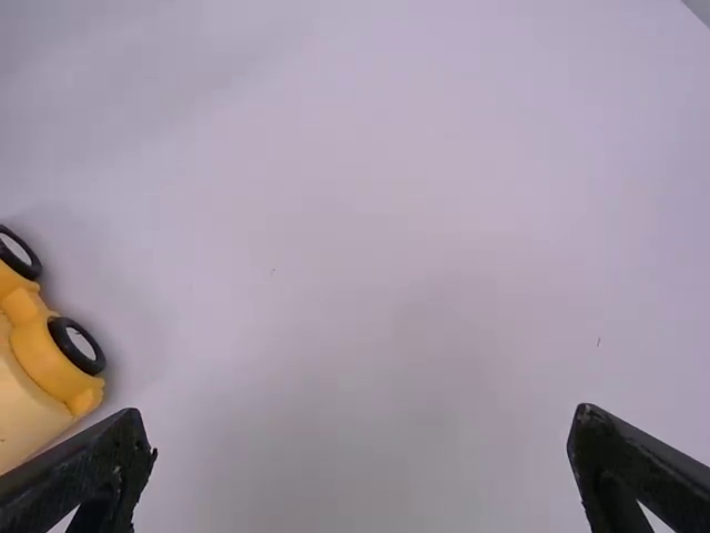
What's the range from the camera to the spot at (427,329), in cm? Roughly 20 cm.
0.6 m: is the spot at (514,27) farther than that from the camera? No.
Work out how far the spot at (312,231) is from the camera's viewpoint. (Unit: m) 0.21 m.
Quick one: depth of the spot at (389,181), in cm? Maybe 22 cm.
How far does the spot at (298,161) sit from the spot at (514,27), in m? Close to 0.16 m.
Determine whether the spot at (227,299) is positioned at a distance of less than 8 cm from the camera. No.
